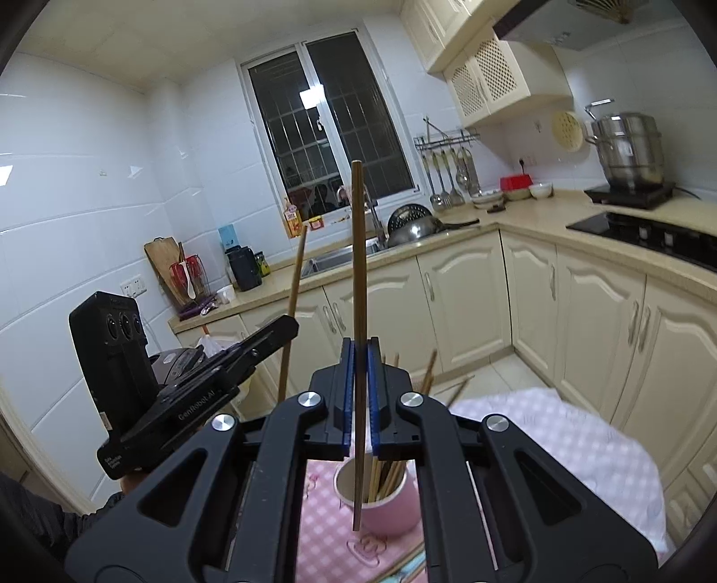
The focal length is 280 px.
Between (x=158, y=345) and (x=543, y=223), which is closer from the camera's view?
(x=543, y=223)

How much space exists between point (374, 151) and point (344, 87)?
51.2cm

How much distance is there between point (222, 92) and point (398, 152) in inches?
50.48

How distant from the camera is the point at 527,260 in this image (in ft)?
3.335

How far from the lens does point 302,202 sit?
174.0cm

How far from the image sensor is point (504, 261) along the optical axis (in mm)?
1220

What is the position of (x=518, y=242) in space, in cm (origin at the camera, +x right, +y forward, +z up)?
(67.5, 105.1, 14.4)

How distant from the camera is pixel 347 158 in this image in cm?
168.6

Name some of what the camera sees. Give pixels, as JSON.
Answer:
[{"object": "pink cup", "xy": [381, 498]}, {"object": "darker chopstick", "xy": [358, 278]}]

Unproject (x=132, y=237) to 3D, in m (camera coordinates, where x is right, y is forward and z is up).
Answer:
(-1.169, 1.045, 0.196)

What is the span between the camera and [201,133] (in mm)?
1435

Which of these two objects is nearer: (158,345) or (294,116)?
(158,345)

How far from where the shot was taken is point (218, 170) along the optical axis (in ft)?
4.980

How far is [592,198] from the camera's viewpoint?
0.661 metres

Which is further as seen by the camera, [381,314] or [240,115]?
[240,115]

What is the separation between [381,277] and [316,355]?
498 millimetres

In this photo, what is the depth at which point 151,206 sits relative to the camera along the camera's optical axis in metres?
1.246

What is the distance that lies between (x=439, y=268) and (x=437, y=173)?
77.2 centimetres
